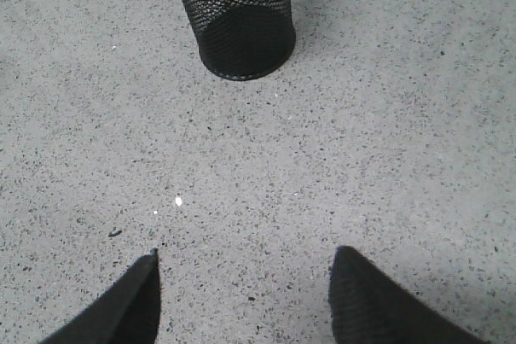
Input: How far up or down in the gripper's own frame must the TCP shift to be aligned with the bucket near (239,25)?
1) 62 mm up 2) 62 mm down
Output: 1) 62 mm up
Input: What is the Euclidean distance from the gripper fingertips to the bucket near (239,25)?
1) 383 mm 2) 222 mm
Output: 2) 222 mm
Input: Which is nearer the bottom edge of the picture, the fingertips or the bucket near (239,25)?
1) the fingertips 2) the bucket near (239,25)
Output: 1) the fingertips
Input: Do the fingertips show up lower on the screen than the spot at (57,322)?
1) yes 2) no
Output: 2) no
